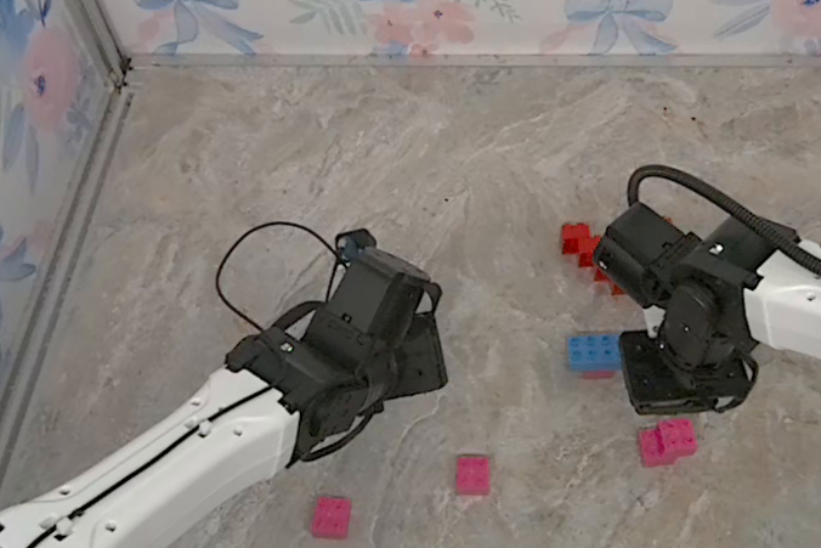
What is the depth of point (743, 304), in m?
0.601
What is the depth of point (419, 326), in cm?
64.0
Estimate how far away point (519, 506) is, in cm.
86.4
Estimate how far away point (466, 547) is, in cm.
84.3
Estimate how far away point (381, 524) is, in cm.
85.5
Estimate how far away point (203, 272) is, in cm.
102.6
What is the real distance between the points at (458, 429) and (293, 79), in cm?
53.8
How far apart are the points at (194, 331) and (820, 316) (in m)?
0.682
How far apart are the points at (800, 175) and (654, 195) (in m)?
0.187
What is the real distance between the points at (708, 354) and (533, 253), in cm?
37.5
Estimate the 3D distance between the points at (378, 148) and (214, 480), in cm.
65.4
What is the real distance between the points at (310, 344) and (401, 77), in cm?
63.9
